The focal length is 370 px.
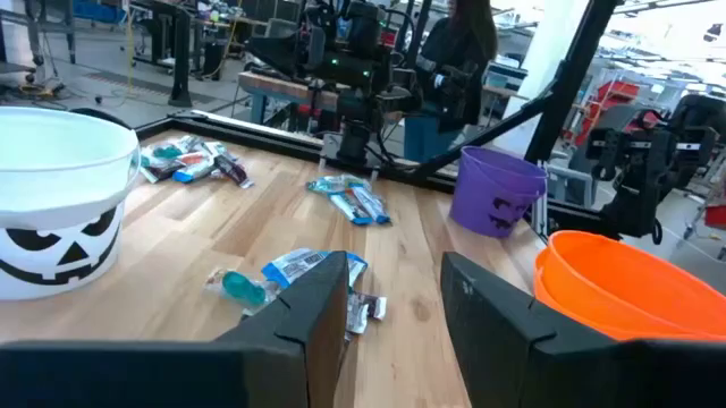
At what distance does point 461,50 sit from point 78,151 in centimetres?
183.4

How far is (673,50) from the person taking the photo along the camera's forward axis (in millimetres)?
4057

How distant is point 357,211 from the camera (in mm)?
559

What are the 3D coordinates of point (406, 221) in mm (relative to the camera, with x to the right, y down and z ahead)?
(67, 23, 593)

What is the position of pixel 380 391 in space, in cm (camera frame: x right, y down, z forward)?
(1.2, 14.4, 28.4)

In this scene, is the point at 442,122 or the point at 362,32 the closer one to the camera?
the point at 362,32

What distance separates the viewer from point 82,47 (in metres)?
5.024

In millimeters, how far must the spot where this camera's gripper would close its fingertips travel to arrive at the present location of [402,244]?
409

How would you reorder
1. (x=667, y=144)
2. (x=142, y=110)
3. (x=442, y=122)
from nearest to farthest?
(x=667, y=144)
(x=442, y=122)
(x=142, y=110)

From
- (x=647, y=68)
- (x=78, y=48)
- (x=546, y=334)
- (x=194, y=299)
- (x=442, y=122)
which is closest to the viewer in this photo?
(x=546, y=334)

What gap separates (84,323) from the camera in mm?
277

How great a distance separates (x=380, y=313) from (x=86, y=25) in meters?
6.539

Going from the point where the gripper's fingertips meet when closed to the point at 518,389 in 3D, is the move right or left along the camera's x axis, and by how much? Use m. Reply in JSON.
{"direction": "right", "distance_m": 0.017}

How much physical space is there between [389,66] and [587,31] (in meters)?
0.351

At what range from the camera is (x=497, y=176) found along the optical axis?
575 mm

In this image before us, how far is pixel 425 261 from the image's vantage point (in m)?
0.487

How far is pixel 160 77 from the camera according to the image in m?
5.094

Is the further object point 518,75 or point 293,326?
point 518,75

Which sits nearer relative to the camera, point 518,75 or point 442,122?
point 442,122

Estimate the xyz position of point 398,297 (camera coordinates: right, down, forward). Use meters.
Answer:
(0.037, 0.099, 0.401)

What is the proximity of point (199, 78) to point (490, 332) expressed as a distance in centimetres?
567.4

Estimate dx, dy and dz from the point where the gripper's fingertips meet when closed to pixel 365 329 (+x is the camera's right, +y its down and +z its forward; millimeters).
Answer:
(-10, 96, 234)

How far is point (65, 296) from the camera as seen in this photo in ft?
0.973

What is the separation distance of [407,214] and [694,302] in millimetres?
377

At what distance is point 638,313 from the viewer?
253 millimetres

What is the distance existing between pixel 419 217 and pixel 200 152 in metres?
0.388

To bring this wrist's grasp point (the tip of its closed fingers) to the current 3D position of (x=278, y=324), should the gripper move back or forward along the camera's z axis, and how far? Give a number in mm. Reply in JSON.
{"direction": "back", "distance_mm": 46}
